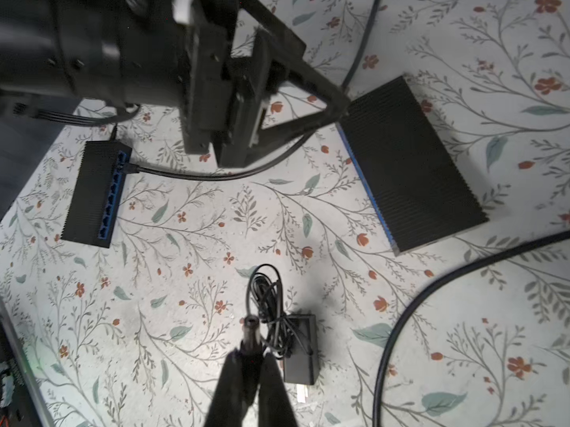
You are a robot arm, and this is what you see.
Let's figure out how wide the black adapter is. A rough figure will do. Reply in plain English.

The width of the black adapter is 3 cm.

Can you tell how far the black adapter is from the camera? A rough figure will do. Reply in plain English.

Relative to the camera, the black adapter sits at a depth of 23 cm.

